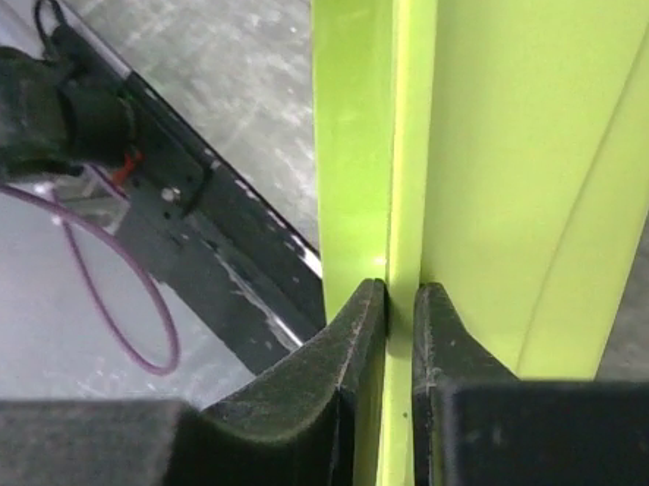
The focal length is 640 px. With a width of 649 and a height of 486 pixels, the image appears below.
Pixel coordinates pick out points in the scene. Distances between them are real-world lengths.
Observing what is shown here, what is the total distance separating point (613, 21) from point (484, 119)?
0.03 meters

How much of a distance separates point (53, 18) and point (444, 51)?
0.56 metres

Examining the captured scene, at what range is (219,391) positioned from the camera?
0.57 metres

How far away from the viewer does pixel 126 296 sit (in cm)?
60.1

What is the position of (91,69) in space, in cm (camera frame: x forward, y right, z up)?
(56.9, -19.4, 14.8)

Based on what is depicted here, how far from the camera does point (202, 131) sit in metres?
0.54

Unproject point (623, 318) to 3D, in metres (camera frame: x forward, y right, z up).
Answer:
(0.391, 0.195, -0.050)

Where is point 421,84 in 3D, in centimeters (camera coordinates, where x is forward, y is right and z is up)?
(11.5, 1.8, 2.9)

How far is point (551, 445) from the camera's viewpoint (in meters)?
0.03

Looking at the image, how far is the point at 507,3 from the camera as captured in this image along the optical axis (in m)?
0.12

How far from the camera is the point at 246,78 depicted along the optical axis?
1.660 feet

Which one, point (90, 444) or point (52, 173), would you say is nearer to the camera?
point (90, 444)

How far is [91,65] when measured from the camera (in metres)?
0.57

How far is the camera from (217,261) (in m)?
0.54

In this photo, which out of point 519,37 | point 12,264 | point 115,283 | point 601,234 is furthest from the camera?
point 12,264

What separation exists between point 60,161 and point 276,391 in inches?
17.71

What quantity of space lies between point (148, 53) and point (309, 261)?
8.76 inches

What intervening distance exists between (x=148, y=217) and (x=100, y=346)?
0.14 m

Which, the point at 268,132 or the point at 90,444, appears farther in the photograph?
the point at 268,132

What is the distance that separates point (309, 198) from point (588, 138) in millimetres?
365

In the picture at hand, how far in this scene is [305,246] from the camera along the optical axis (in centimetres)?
50.2

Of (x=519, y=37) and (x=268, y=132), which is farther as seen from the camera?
(x=268, y=132)

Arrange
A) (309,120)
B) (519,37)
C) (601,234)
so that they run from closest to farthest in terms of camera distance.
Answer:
(519,37)
(601,234)
(309,120)
